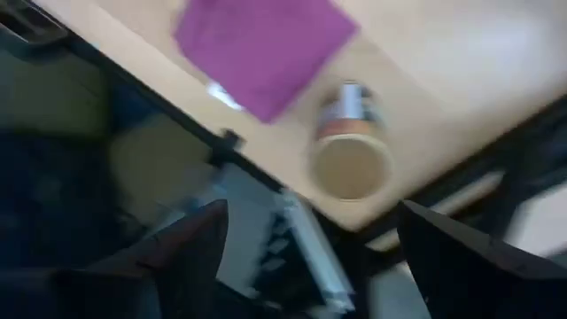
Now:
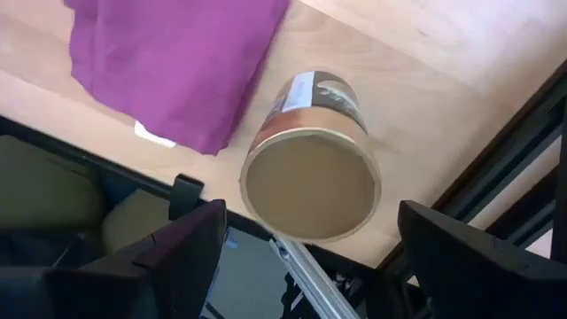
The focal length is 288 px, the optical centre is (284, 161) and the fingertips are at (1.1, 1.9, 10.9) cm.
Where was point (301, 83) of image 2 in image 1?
[351, 96]
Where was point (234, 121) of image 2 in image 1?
[285, 103]
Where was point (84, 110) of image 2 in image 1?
[165, 60]
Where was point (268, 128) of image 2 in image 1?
[334, 127]
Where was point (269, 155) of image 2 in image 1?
[333, 144]
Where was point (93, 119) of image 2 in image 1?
[171, 69]
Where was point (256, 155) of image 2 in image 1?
[326, 145]
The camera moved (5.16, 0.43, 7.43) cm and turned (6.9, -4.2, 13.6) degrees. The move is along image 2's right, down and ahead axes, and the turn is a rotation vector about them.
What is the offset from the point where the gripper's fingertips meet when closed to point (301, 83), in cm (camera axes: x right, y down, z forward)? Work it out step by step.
Same point in image 1: (351, 96)
Lens distortion: small
Corrected for the turn = (351, 96) rotated by (-6.9, 4.2, -13.6) degrees = (359, 114)
Disparity in x = 359 − 301 = 58 px
Pixels from centre = 359 − 284 = 75 px
Depth = (focal length × move right − pixels from centre × move ahead) / disparity = (288 × 5.16 − 75 × 7.43) / 58 = (1486.08 − 557.25) / 58 = 928.83 / 58 = 16.0 cm
Right of the camera = (x − centre x) × depth / focal length = (301 − 284) × 16.0 / 288 = 0.9 cm
Down from the camera = (y − centre y) × depth / focal length = (83 − 161) × 16.0 / 288 = -4.3 cm
From the fingertips = (right, down, depth) − fingertips = (0.9, -4.3, 16.0) − (1.1, 1.9, 10.9) = (-0.2, -6.2, 5.1) cm
If I closed now, would that point be between the fingertips? no
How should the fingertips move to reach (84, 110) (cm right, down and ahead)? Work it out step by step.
Same point in image 1: (165, 60)
Lens distortion: small
Corrected for the turn = (165, 60) rotated by (-6.9, 4.2, -13.6) degrees = (177, 126)
Disparity in x = 177 − 84 = 93 px
Pixels from centre = 177 − 284 = -107 px
Depth = (focal length × move right − pixels from centre × move ahead) / disparity = (288 × 5.16 − (-107) × 7.43) / 93 = (1486.08 − (-795.01)) / 93 = 2281.09 / 93 = 24.5 cm
Right of the camera ≈ -17.3 cm
Down from the camera ≈ -4.4 cm
From the fingertips = (right, down, depth) − fingertips = (-17.3, -4.4, 24.5) − (1.1, 1.9, 10.9) = (-18.4, -6.3, 13.6) cm
If I closed now, would that point be between the fingertips? no
